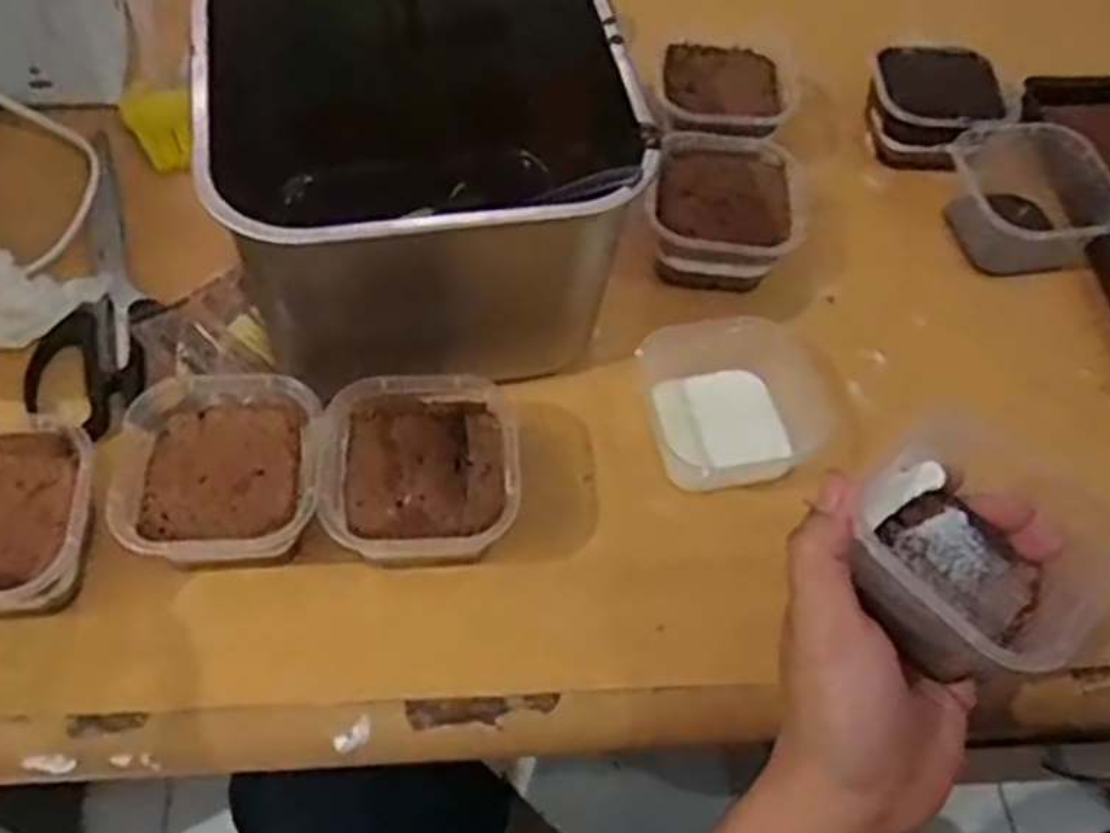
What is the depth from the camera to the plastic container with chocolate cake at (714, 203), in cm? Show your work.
Edges: (725, 136), (725, 291)
Real size parallel to the image plane ≈ 8.0 cm
Size in the image = 291 − 136 = 155 px
Focal length ≈ 980 px
Depth = focal length × real size / size in the image = 980 × 8.0 / 155 = 50.6 cm
